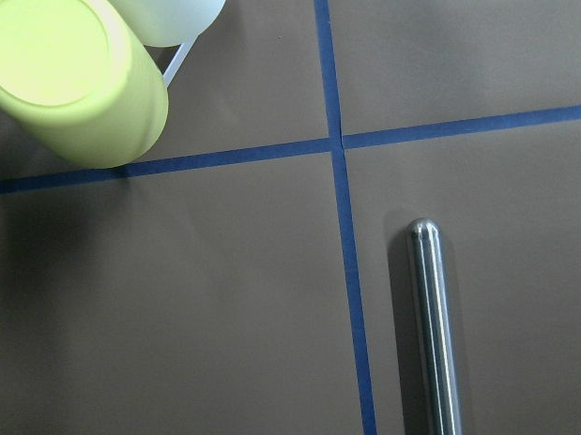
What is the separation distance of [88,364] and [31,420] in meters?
0.067

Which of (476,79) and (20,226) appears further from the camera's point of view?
(20,226)

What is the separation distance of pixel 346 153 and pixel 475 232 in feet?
0.355

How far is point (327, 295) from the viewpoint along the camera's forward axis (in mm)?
320

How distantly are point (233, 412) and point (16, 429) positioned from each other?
6.76 inches

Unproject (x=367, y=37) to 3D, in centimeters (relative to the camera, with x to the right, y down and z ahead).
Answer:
(5.4, -12.5, 30.4)

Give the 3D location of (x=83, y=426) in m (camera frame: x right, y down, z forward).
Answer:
(-0.160, 0.161, 0.335)

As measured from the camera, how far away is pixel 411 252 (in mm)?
306

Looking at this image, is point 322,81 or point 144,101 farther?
point 322,81

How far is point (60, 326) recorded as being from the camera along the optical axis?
0.330m

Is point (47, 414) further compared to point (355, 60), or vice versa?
point (47, 414)

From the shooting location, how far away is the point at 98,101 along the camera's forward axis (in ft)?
0.541

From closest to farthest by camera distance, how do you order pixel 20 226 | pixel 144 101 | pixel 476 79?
pixel 144 101, pixel 476 79, pixel 20 226

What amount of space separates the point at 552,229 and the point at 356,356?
0.550 ft

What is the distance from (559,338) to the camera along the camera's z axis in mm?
315

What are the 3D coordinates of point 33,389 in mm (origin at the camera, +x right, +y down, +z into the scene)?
(-198, 133, 334)

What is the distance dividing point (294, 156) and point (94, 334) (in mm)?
201

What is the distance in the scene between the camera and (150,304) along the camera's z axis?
326 millimetres

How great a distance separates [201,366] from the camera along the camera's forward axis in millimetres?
328

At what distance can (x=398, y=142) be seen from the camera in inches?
12.20

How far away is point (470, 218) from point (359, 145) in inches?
3.75

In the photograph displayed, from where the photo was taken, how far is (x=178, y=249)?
0.322 m

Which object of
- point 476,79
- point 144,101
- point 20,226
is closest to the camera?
point 144,101
